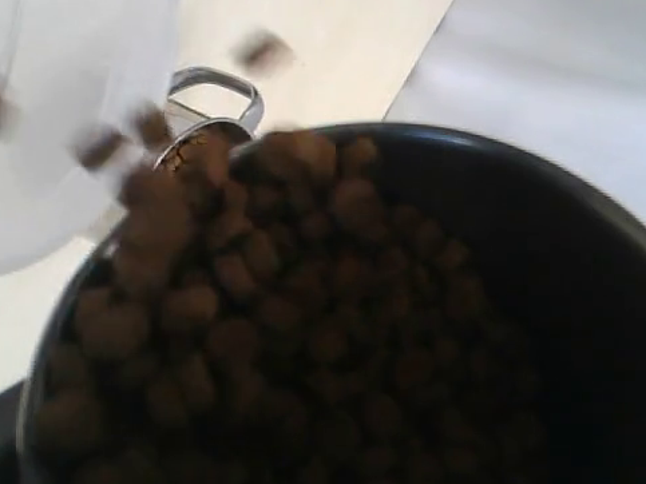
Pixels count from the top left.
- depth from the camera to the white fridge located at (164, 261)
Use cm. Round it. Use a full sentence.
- The camera can't see the white fridge from here.
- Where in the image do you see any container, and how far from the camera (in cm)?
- (38, 83), 14 cm
